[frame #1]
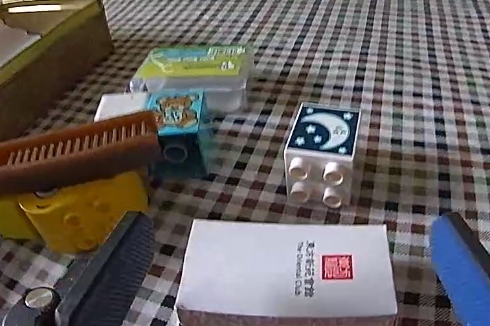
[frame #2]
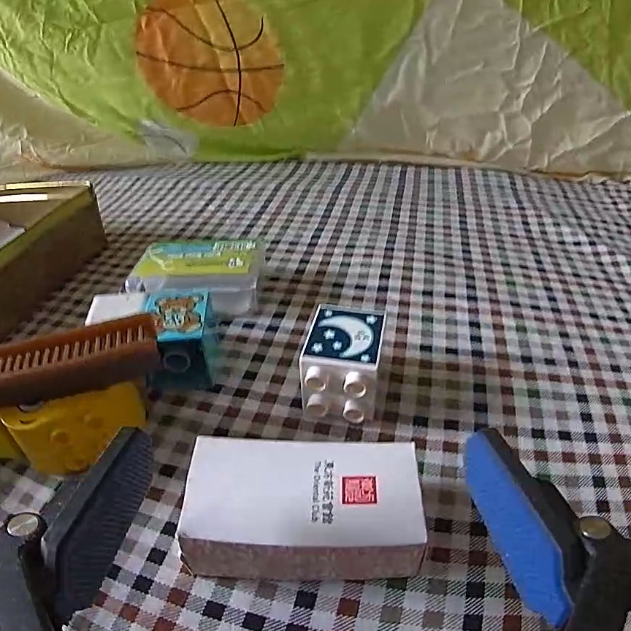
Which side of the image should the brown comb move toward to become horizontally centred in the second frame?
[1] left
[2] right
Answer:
[2]
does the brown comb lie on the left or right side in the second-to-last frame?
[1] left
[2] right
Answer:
[1]
